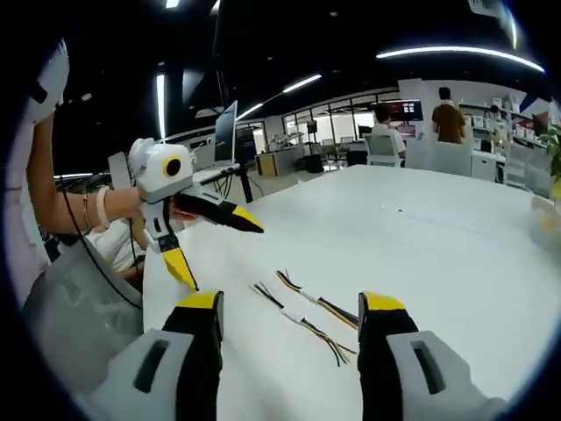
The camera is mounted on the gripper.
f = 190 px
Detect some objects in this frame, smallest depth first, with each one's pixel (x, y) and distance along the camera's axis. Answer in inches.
1. wire harness: [349, 318], 7.3 in
2. computer monitor: [225, 132], 27.4 in
3. white office chair: [381, 150], 76.8 in
4. computer monitor: [400, 110], 95.8 in
5. computer monitor: [312, 124], 181.2 in
6. white office chair: [330, 154], 206.7 in

